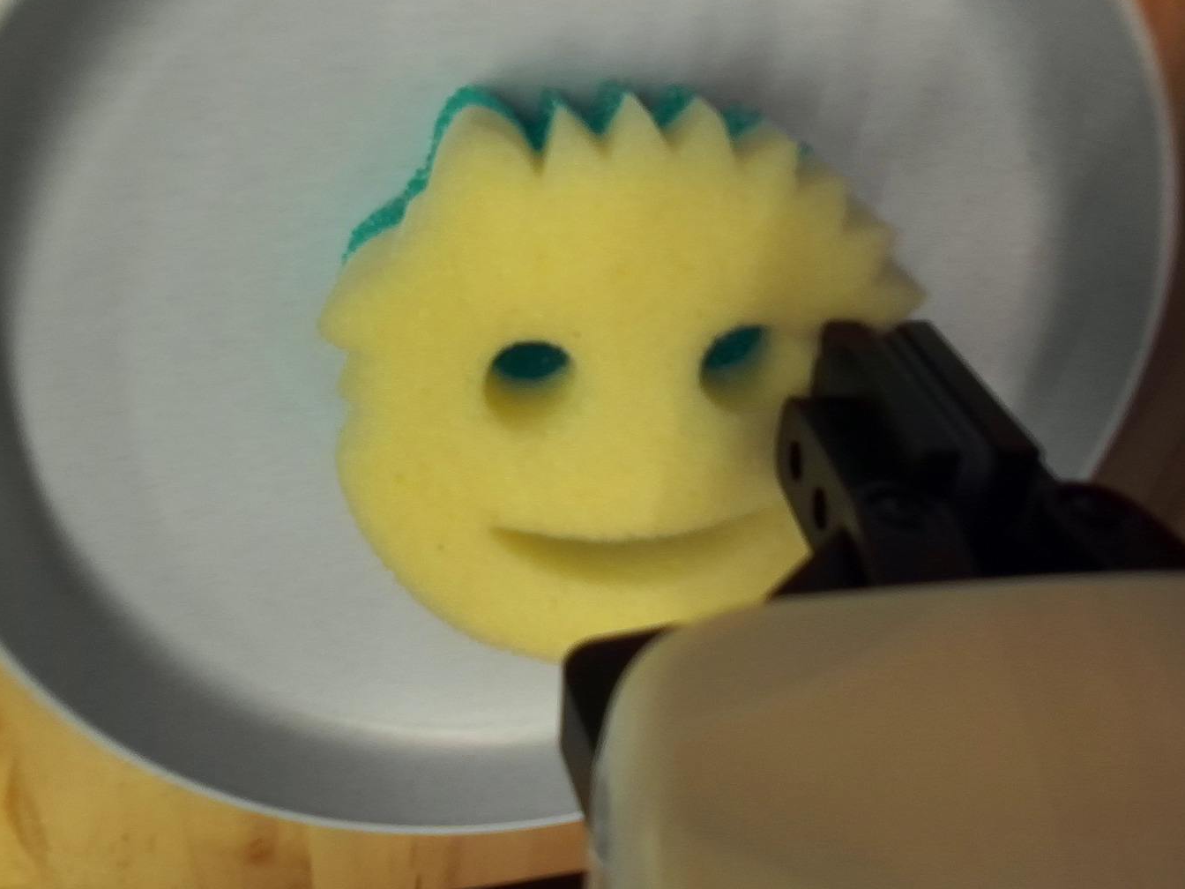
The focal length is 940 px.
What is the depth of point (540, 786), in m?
0.262
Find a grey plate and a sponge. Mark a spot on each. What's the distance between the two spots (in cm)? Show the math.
Grey plate: pixel (135, 289), depth ~ 17.2 cm
Sponge: pixel (592, 448), depth ~ 15.7 cm
Gap across the image ~ 8.7 cm
Depth gap = 17.2 - 15.7 = 1.5 cm
Total distance = sqrt(gap across the image**2 + depth gap**2) = sqrt(8.7**2 + 1.5**2) = 8.8 cm
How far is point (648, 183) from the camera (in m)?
0.137
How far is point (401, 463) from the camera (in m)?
0.155
